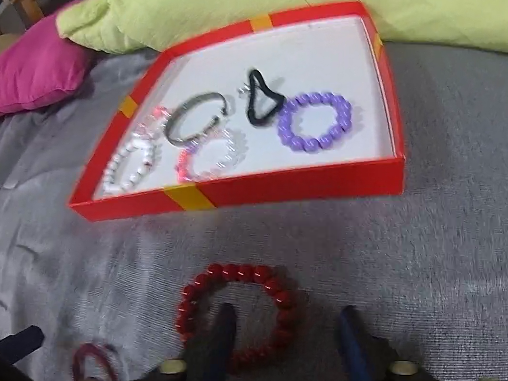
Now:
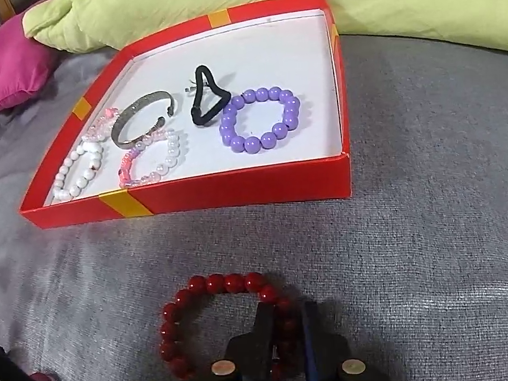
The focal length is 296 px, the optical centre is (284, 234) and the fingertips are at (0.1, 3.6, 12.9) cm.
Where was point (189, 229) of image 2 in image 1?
[254, 221]
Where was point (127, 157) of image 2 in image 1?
[184, 153]
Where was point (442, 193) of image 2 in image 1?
[480, 191]
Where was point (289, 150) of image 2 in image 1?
[345, 151]
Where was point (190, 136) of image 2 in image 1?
[248, 135]
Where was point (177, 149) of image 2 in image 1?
[236, 148]
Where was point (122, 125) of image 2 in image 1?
[173, 124]
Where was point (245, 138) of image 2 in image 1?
[303, 138]
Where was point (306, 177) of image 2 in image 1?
[365, 175]
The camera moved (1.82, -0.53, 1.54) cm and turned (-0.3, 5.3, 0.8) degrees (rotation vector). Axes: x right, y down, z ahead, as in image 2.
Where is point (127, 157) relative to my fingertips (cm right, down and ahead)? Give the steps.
Same point in image 1: (184, 153)
Lens distortion: too large to triangulate
Depth by eye: about 19.3 cm
Right of the camera: about -11.7 cm
Down from the camera: about -5.8 cm
From the fingertips = (right, down, depth) - fingertips = (-11.7, -5.8, 19.3) - (0.1, 3.6, 12.9) = (-11.8, -9.4, 6.4) cm
Is that point where the fingertips would close? no
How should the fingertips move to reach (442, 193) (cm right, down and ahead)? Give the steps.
Same point in image 1: (480, 191)
Lens distortion: too large to triangulate
Depth by eye: about 14.4 cm
Right of the camera: about 8.6 cm
Down from the camera: about -2.3 cm
From the fingertips = (right, down, depth) - fingertips = (8.6, -2.3, 14.4) - (0.1, 3.6, 12.9) = (8.5, -5.9, 1.5) cm
Is that point where the fingertips would close? no
